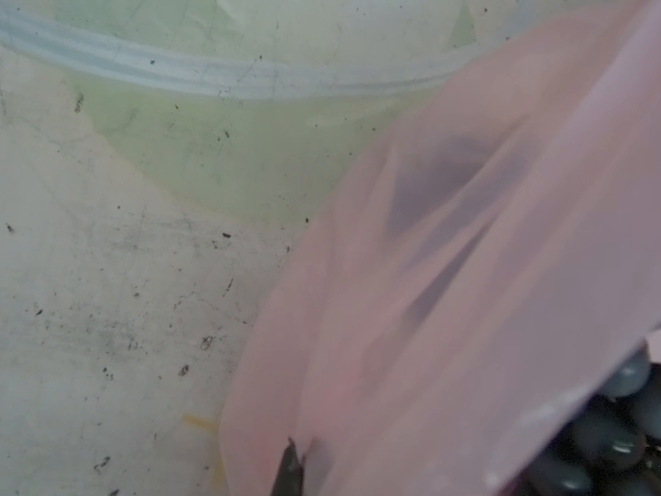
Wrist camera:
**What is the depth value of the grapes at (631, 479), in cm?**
13.1

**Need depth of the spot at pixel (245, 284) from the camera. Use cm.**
15.9

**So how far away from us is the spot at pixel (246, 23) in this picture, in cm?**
18.9

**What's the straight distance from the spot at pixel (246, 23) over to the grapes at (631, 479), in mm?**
214

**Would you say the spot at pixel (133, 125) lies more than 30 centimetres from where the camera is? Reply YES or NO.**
NO

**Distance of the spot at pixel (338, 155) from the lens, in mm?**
182

